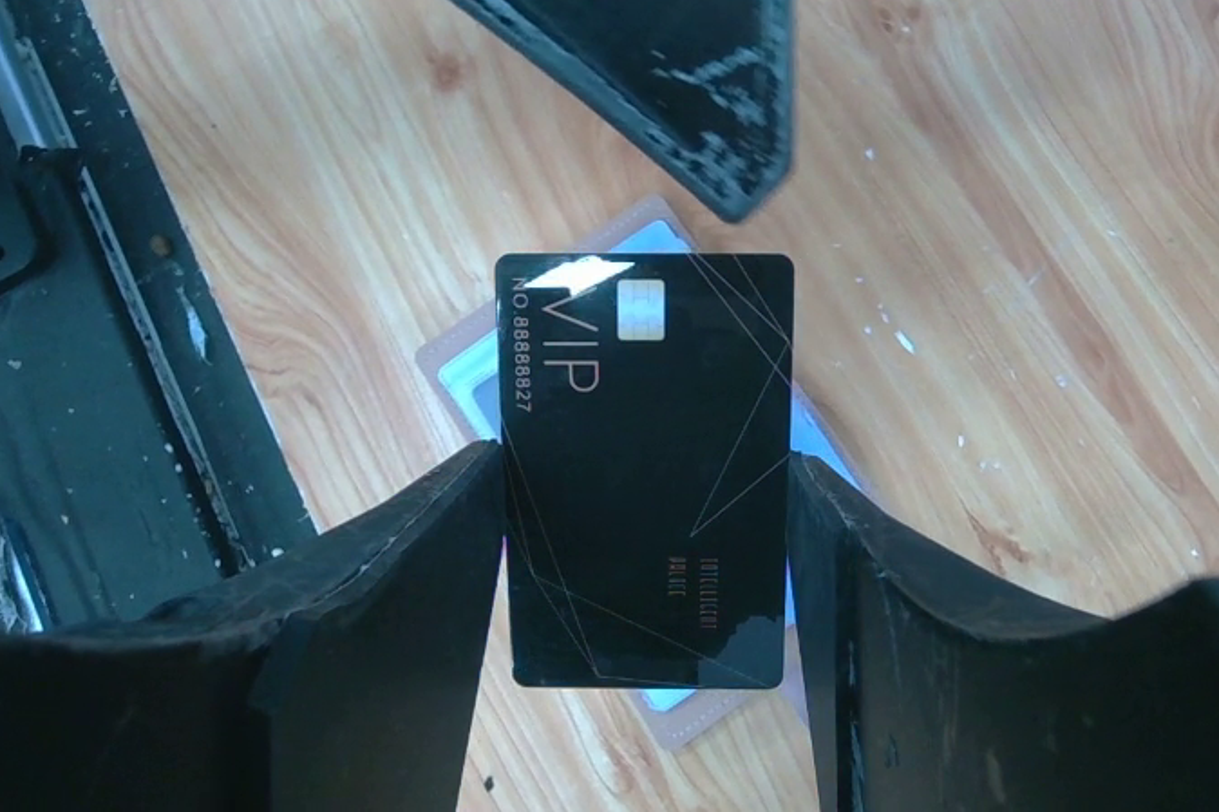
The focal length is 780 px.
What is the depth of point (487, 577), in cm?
12.9
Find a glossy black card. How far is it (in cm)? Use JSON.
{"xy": [642, 337], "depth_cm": 13.8}
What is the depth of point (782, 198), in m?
0.28
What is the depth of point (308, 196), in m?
0.29
